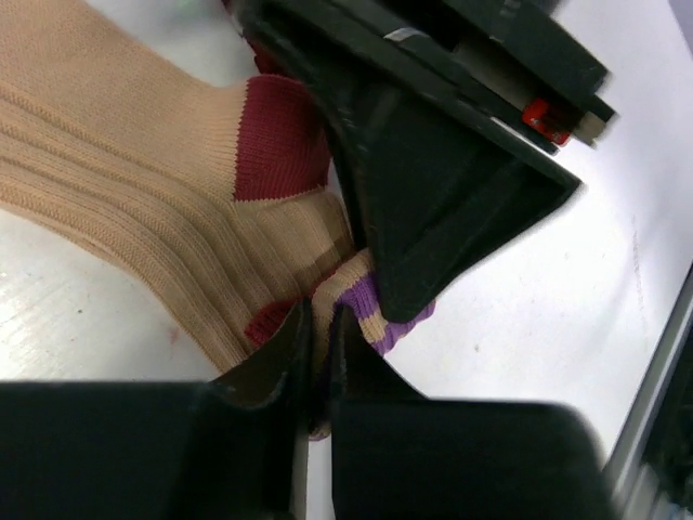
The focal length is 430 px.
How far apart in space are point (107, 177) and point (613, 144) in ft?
1.108

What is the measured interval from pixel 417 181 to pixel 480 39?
0.036m

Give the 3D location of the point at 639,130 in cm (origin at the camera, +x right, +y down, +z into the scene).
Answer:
(23.8, -10.7, 33.9)

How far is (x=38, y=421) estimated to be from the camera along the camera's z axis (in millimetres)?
32

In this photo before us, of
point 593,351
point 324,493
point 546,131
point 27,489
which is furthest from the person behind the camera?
point 593,351

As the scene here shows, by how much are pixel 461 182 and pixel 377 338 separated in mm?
62

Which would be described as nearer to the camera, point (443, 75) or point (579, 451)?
point (579, 451)

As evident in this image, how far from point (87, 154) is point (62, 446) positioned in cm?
13.0

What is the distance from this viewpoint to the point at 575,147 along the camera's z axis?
0.947ft

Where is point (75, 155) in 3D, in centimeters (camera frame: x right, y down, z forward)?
(-8.5, -3.4, 13.3)

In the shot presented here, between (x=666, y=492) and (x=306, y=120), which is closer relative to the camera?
(x=306, y=120)

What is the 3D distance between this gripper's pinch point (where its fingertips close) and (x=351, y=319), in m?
0.024

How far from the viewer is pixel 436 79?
0.092 meters

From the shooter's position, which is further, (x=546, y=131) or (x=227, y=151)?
(x=227, y=151)

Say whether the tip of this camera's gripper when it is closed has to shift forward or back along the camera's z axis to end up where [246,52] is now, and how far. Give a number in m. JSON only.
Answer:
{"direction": "forward", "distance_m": 0.022}

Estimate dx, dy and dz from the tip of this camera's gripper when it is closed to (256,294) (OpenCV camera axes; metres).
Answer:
(-0.027, -0.006, 0.007)

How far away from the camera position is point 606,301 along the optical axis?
29.1 centimetres

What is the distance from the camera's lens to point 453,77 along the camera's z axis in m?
0.093

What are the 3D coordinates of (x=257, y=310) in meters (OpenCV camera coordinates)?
(-0.032, 0.017, 0.156)

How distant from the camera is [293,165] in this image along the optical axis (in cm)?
16.0

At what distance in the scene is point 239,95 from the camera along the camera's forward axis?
0.507 ft

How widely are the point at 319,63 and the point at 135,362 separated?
114 mm

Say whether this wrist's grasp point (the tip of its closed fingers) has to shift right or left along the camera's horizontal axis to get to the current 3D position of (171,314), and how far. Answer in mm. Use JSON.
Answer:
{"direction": "left", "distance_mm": 52}

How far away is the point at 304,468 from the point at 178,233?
0.096 m

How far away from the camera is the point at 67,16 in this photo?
0.437 ft

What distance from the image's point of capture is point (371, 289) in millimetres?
147

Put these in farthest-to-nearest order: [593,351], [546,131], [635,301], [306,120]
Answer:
1. [635,301]
2. [593,351]
3. [306,120]
4. [546,131]
